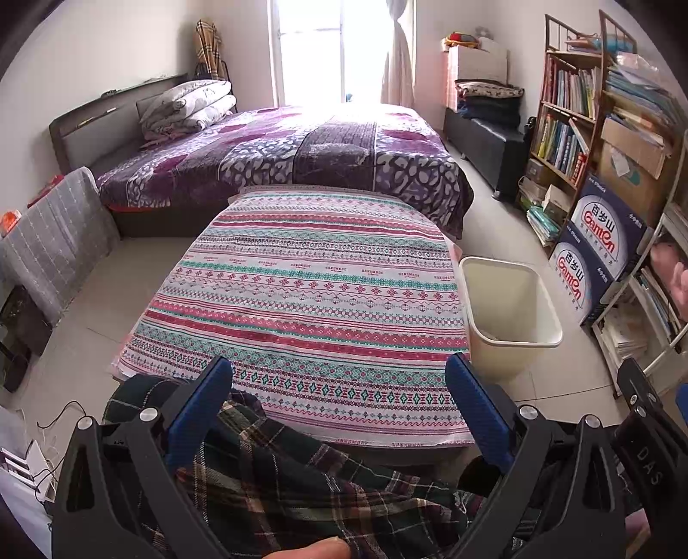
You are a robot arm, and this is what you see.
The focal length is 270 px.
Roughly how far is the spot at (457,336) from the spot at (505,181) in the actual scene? Roughly 126.5 cm.
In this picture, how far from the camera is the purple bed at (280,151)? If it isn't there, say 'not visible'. Depth: 80.2 cm.
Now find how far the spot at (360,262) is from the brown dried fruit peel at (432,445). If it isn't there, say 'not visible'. not visible
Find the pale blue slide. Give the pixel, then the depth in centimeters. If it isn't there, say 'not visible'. not visible
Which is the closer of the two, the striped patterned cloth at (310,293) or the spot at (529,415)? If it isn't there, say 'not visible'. The spot at (529,415), I think.
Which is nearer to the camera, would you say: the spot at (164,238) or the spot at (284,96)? the spot at (164,238)
